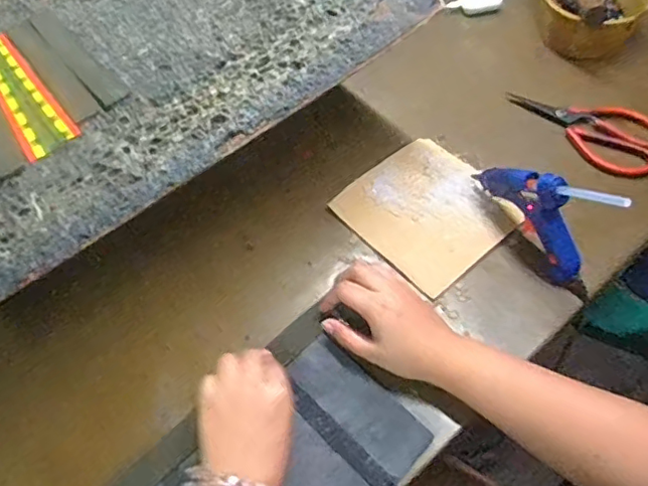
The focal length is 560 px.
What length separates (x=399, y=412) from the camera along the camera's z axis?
1.627 feet

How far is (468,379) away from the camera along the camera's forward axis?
0.464 metres

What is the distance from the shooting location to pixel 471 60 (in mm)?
759

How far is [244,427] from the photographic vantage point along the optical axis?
0.428 meters

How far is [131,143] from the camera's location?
477mm

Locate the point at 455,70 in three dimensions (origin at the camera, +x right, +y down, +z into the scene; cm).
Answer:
(17.6, -23.2, 75.2)

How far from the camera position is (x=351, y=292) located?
500mm

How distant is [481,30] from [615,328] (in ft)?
1.684

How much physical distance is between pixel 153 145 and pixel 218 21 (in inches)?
7.71

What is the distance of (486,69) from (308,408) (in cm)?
51.6

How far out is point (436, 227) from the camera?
1.964 feet

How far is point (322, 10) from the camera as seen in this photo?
56.2 cm

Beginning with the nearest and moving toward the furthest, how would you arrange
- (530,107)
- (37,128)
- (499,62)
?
(37,128) → (530,107) → (499,62)

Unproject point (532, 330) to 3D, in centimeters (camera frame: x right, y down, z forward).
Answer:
(19.7, 8.2, 54.2)

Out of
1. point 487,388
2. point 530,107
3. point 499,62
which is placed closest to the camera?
point 487,388

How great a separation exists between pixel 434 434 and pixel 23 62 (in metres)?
0.564

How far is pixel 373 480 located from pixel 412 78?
0.498 m

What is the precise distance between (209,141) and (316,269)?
183 millimetres

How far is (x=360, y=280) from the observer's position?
1.663 ft

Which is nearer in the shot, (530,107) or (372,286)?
(372,286)

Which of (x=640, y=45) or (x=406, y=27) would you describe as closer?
(x=406, y=27)

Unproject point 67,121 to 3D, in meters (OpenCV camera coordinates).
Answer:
(-0.239, -0.114, 0.511)

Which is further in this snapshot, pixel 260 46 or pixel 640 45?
pixel 640 45
